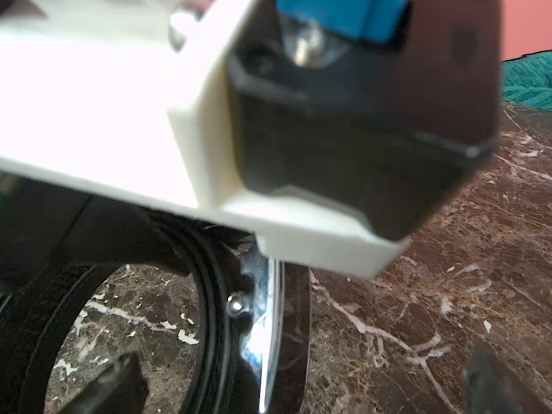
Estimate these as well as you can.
If I want the fingers aimed exactly at the buckle at pixel (271, 334), how do I shift them without going forward?
0.3 in to the left and 0.2 in up
Please estimate how far the buckle at pixel (271, 334) lies ahead of the gripper tips along its pointing axis.
around 0.2 in
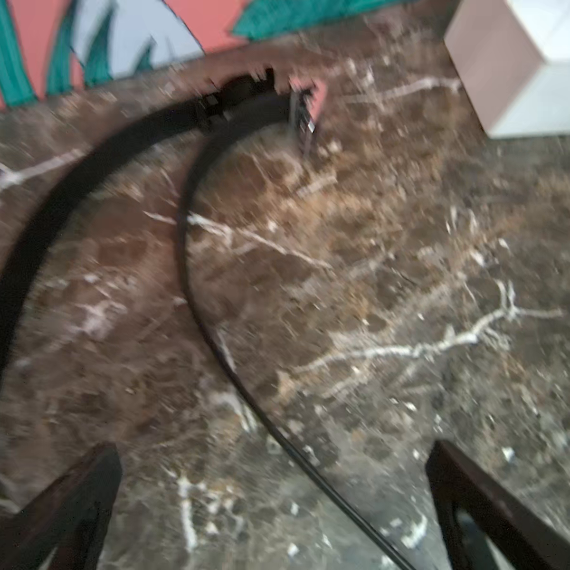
Please estimate how far the wider-looking belt at pixel (18, 277) lies ahead of the gripper tips along its pointing axis.
around 6.2 in
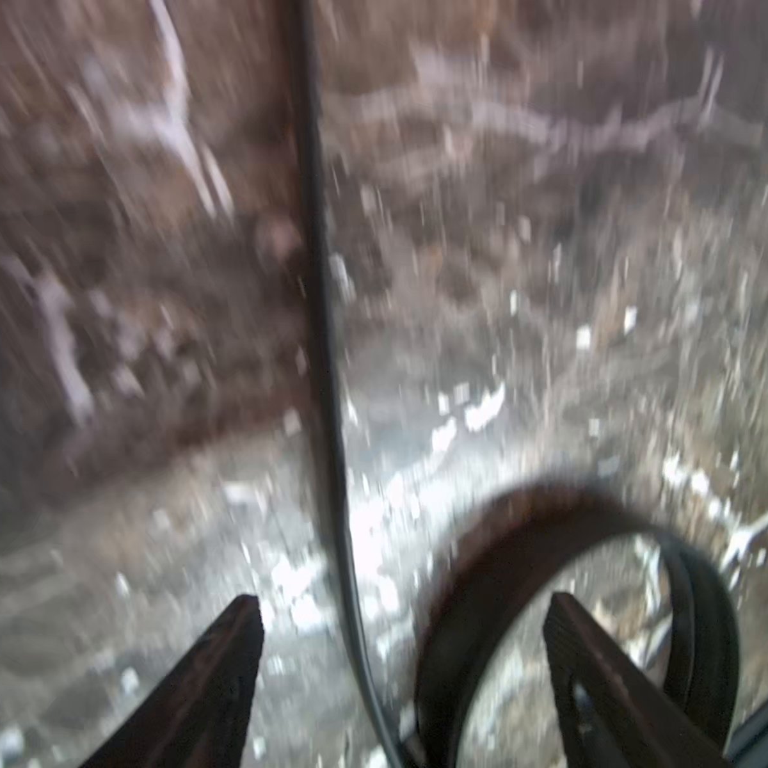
Please estimate how far the belt at pixel (315, 265) lies ahead of the gripper tips along its pointing axis.
around 3.5 in
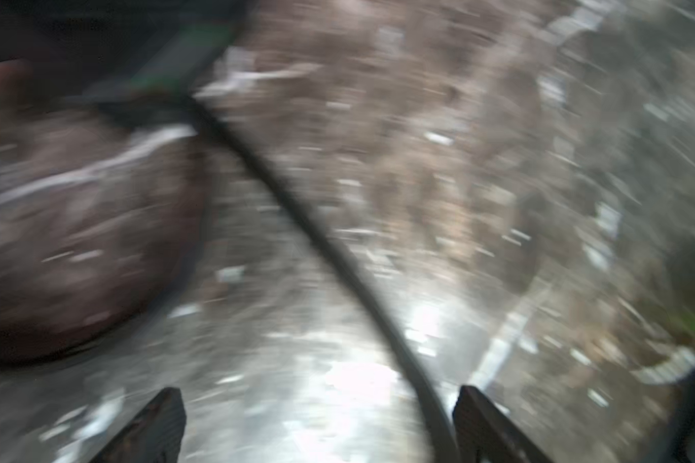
Please estimate how far the strap at pixel (312, 233) lies ahead of the gripper tips along its pointing axis.
around 4.3 in
